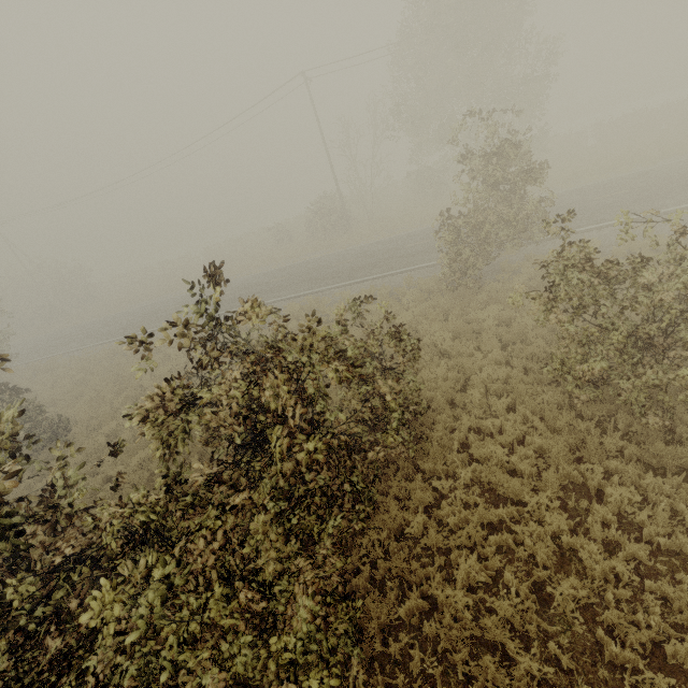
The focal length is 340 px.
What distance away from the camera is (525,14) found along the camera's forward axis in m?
22.4

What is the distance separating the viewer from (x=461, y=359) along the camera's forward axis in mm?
10242

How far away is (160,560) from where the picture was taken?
2619 mm

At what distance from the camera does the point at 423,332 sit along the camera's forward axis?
12.6m

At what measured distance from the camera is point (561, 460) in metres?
6.63

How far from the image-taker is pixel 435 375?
10.2 meters

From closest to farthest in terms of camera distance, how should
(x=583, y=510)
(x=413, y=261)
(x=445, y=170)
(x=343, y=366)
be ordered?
1. (x=343, y=366)
2. (x=583, y=510)
3. (x=413, y=261)
4. (x=445, y=170)

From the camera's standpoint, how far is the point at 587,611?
16.9 feet

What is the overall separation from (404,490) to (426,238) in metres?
17.6

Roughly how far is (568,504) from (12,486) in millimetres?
8291

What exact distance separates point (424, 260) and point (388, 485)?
13.6 metres

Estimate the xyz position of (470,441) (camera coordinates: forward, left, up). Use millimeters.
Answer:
(8172, -3001, -2311)

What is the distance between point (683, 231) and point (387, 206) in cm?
3066

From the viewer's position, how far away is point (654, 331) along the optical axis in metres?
6.24

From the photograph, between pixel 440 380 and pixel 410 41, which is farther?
pixel 410 41

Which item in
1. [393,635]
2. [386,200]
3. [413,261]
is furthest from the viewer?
[386,200]

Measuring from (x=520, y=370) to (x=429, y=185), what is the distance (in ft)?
79.8

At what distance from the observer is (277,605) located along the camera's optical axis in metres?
3.60

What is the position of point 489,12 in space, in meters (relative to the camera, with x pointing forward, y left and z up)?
(20.00, -8.47, 19.28)

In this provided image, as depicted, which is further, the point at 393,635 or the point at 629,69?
the point at 629,69

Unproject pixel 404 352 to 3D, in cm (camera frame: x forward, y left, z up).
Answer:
(730, -129, -17)

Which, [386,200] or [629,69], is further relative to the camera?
[629,69]
